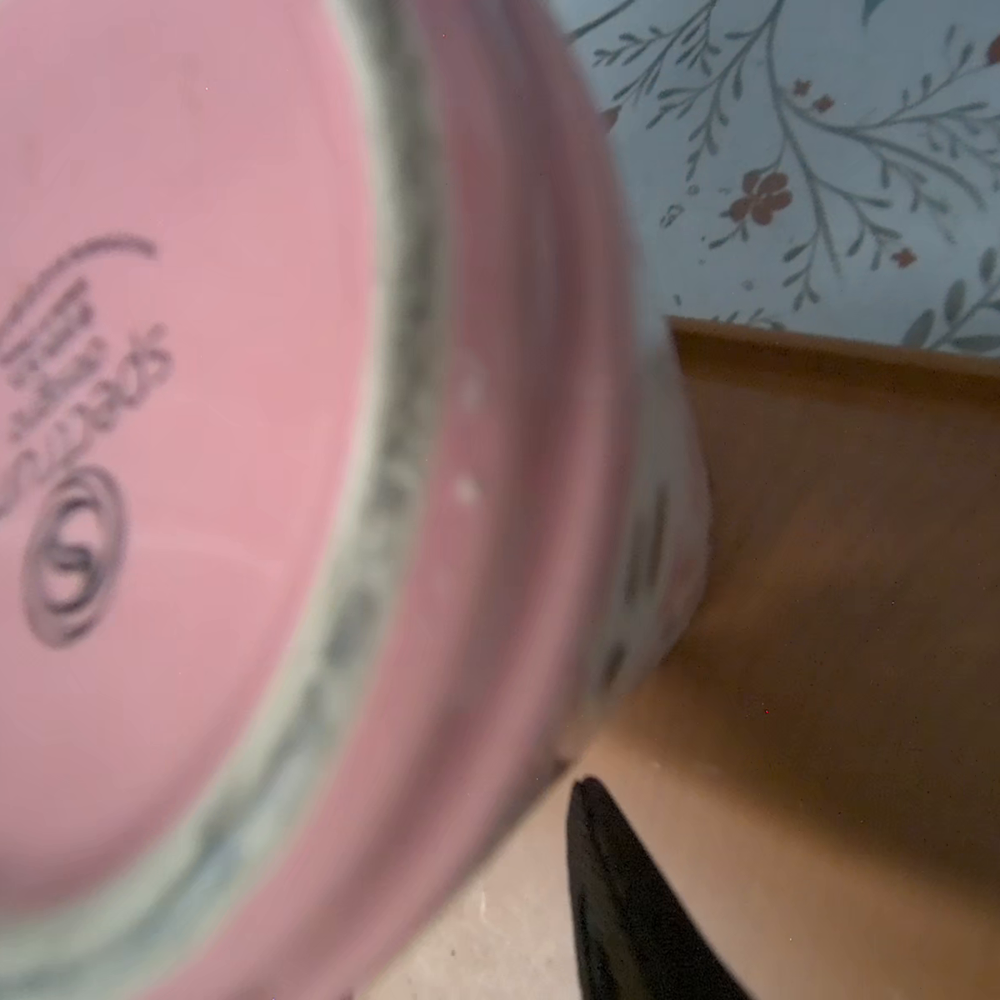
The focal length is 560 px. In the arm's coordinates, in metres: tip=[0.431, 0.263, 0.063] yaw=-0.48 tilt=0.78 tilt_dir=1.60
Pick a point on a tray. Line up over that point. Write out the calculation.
Tray: pixel (949, 762)
Spot straight below the gripper: (546, 744)
Error right in the image ≈ 0.078 m
Error up in the image ≈ 0.004 m
Image right, in the arm's axes = (cos(yaw), sin(yaw)) = (cos(-0.48), sin(-0.48)) = (0.887, -0.462)
Image up, in the arm's axes = (-sin(yaw), cos(yaw)) = (0.462, 0.887)
Move = error right * image right + error up * image up = 0.078 * (0.887, -0.462) + 0.004 * (0.462, 0.887) = (0.071, -0.032) m
New position = tip + move = (0.431, 0.263) + (0.071, -0.032) = (0.502, 0.231) m
Distance to move = sqrt(0.071^2 + (-0.032)^2) = 0.078 m
Lined up before moving (within 0.02 m)? 0.078 >= 0.02, so no
